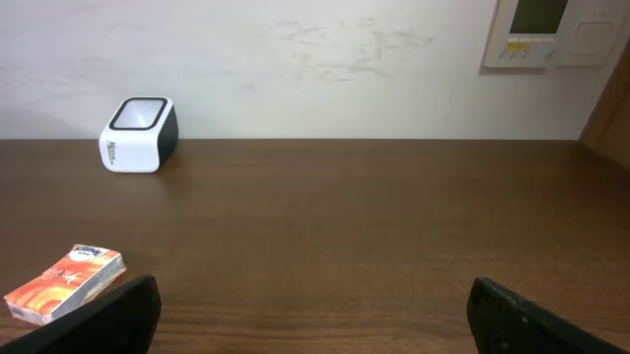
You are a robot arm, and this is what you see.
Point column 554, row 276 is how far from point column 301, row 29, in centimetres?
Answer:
49.3 centimetres
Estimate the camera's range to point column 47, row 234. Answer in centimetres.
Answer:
37.2 centimetres
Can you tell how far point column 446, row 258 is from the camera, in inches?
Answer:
13.7 inches
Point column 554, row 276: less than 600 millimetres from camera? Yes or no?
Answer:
yes
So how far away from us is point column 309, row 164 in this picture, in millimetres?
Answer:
537 millimetres
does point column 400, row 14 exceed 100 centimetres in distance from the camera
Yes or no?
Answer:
no
